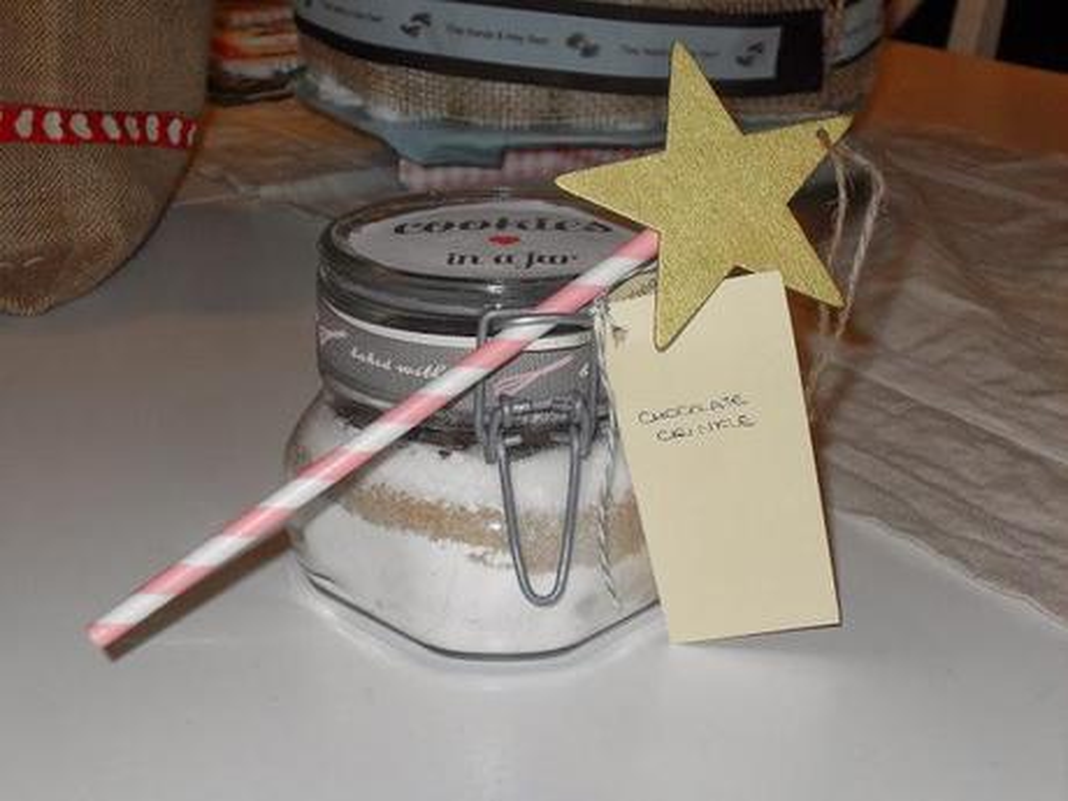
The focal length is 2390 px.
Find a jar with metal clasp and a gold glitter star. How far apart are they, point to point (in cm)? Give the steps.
Jar with metal clasp: at (486, 458), depth: about 61.6 cm
Gold glitter star: at (716, 198), depth: about 60.5 cm
Difference across the image: about 8.8 cm
Depth difference = 61.6 - 60.5 = 1.1 cm
Straight-line distance = sqrt(difference across the image^2 + depth difference^2) = sqrt(8.8^2 + 1.1^2) = 8.9 cm
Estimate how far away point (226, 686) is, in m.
0.634
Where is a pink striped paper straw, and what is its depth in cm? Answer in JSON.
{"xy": [363, 444], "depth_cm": 59.8}
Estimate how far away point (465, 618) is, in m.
0.629
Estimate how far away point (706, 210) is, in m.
0.603
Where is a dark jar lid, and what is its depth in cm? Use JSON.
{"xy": [446, 291], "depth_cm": 60.9}
